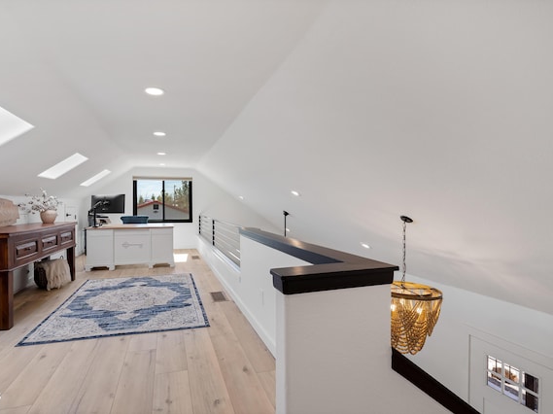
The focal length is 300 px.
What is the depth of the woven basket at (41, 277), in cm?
392.4
